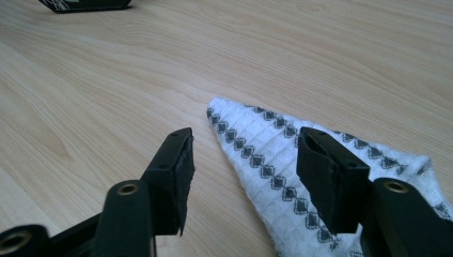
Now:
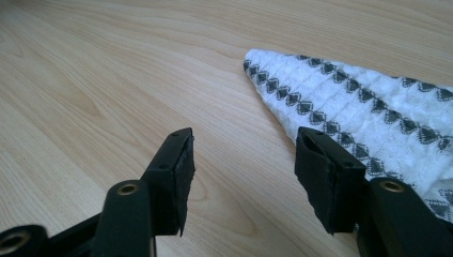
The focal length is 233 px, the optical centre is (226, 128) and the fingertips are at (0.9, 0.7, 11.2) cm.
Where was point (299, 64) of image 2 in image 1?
[255, 118]
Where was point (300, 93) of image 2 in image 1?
[254, 147]
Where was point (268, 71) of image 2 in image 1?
[228, 121]
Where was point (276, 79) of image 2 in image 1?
[234, 130]
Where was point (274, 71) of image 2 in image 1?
[232, 122]
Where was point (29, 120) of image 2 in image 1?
out of view
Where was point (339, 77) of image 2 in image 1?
[288, 132]
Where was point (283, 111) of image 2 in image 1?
[238, 163]
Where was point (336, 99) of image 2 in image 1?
[284, 153]
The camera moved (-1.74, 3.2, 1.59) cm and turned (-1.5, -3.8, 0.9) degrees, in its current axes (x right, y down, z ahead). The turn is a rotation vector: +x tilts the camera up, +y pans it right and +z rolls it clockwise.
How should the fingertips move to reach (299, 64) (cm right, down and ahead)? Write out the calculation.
In image 1: (255, 118)
Lens distortion: small
Corrected for the turn = (255, 118) rotated by (1.5, 3.8, -0.9) degrees = (271, 111)
Shift in y = 111 - 64 = 47 px
Pixels from centre = 111 - 128 = -17 px
Depth = (focal length · move down - pixels from centre · move ahead) / shift = (233 · 3.2 - (-17) · 1.59) / 47 = (745.6 - (-27.03)) / 47 = 772.63 / 47 = 16.4 cm
Right of the camera = (x - centre x) · depth / focal length = (299 - 226) · 16.4 / 233 = 5.1 cm
Down from the camera = (y - centre y) · depth / focal length = (64 - 128) · 16.4 / 233 = -4.5 cm
Offset = (right, down, depth) - fingertips = (5.1, -4.5, 16.4) - (0.9, 0.7, 11.2) = (4.2, -5.2, 5.2) cm
Between the fingers? no
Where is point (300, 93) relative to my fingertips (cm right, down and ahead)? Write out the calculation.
In image 1: (254, 147)
Lens distortion: small
Corrected for the turn = (254, 147) rotated by (1.5, 3.8, -0.9) degrees = (270, 140)
Shift in y = 140 - 93 = 47 px
Pixels from centre = 140 - 128 = 12 px
Depth = (focal length · move down - pixels from centre · move ahead) / shift = (233 · 3.2 - 12 · 1.59) / 47 = (745.6 - 19.08) / 47 = 726.52 / 47 = 15.5 cm
Right of the camera = (x - centre x) · depth / focal length = (300 - 226) · 15.5 / 233 = 4.9 cm
Down from the camera = (y - centre y) · depth / focal length = (93 - 128) · 15.5 / 233 = -2.3 cm
Offset = (right, down, depth) - fingertips = (4.9, -2.3, 15.5) - (0.9, 0.7, 11.2) = (4.0, -3.0, 4.3) cm
Between the fingers? no
